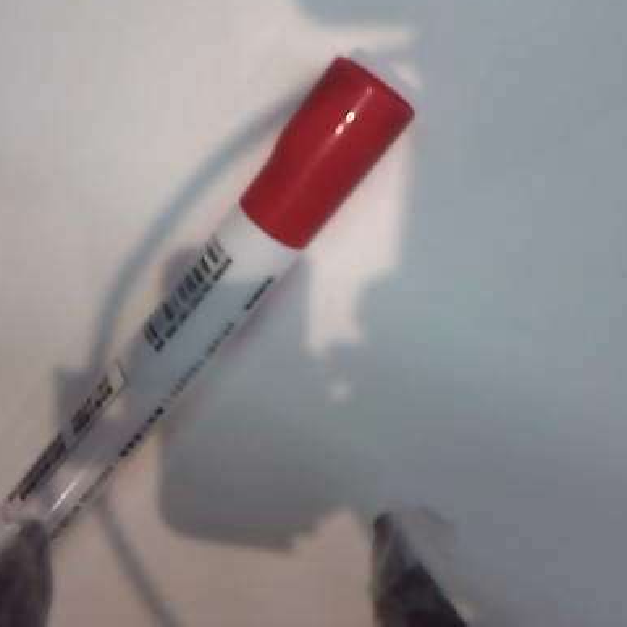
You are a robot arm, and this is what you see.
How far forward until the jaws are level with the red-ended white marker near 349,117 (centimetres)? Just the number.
4.9
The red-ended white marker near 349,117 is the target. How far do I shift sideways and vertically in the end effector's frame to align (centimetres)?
right by 1.9, up by 3.6
